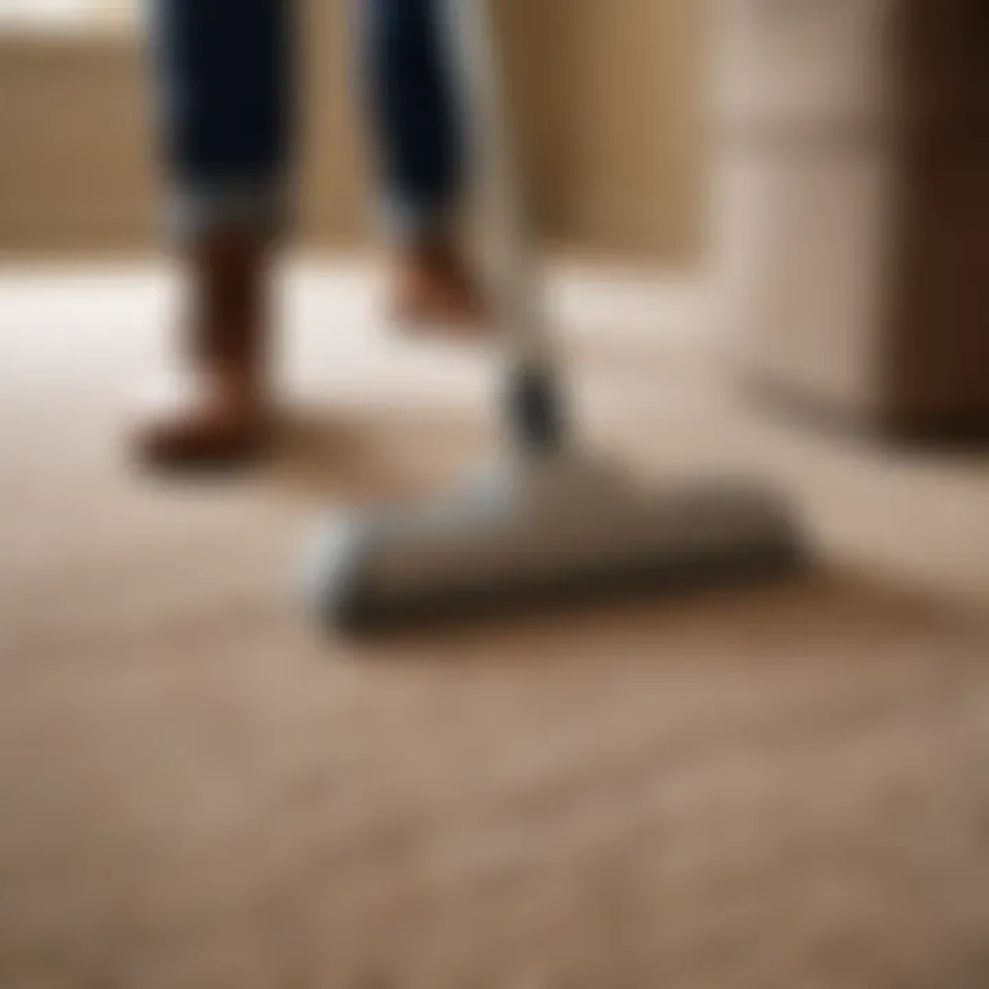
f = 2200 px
How far is the cuffed jeans hem at 227,209 from where the picture was taken? (Unit: cm) Digits only. -> 252
What's the depth of the spot at 978,720 in this frame? (Unit: cm) Digits only. -> 182
what depth is the spot at 453,822 at
(Unit: cm) Digits only. -> 169
How far into the scene is the spot at 316,650, counting from the camera? (Unit: cm) Digits only. -> 195
Depth reading at the spot at 985,647? (Unit: cm) Digits only. -> 194
How far do you reckon the spot at 316,650 is from the cuffed jeans hem at 227,209? (Unit: cm) Digits only. -> 75
Calculate the distance from the spot at 453,822 to the spot at 978,720. (Unit: cm) Digits only. -> 46
